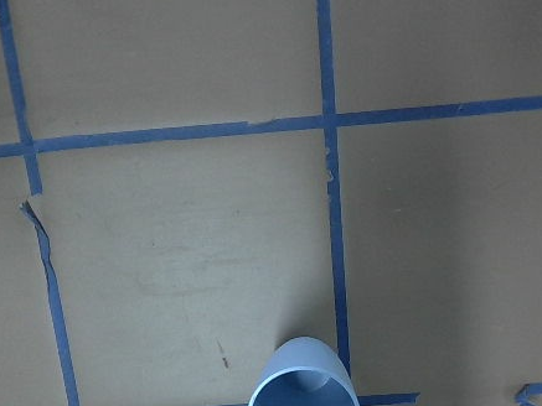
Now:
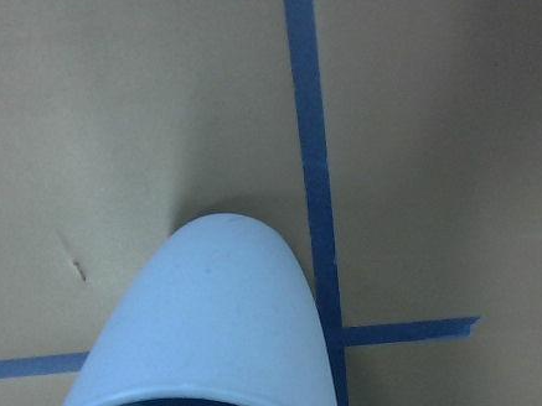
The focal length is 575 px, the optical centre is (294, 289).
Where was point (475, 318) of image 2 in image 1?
[418, 394]
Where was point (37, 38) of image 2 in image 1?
[227, 262]
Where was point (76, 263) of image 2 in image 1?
[224, 359]
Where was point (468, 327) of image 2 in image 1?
[414, 398]
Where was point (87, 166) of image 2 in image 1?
[239, 314]
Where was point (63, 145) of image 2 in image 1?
[230, 305]
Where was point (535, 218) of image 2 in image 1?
[442, 344]
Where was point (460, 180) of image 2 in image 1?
[407, 326]
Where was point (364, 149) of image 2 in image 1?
[364, 311]
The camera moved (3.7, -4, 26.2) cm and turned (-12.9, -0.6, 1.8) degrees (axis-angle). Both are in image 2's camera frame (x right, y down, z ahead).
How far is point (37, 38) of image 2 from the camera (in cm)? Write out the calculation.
Same point in image 1: (227, 262)
Lens distortion: small
Without the rotation = (227, 262) rotated by (12.9, 0.6, -1.8) degrees = (228, 131)
Parallax in x = 228 - 37 = 191 px
Pixels from centre = 228 - 294 = -66 px
Depth = (focal length * move right - pixels from centre * move ahead) / parallax = (575 * 3.7 - (-66) * 26.2) / 191 = (2127.5 - (-1729.2)) / 191 = 3856.7 / 191 = 20.2 cm
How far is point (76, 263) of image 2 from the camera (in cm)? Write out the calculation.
Same point in image 1: (224, 359)
Lens distortion: small
Without the rotation = (224, 359) rotated by (12.9, 0.6, -1.8) degrees = (230, 231)
Parallax in x = 230 - 76 = 154 px
Pixels from centre = 230 - 294 = -64 px
Depth = (focal length * move right - pixels from centre * move ahead) / parallax = (575 * 3.7 - (-64) * 26.2) / 154 = (2127.5 - (-1676.8)) / 154 = 3804.3 / 154 = 24.7 cm
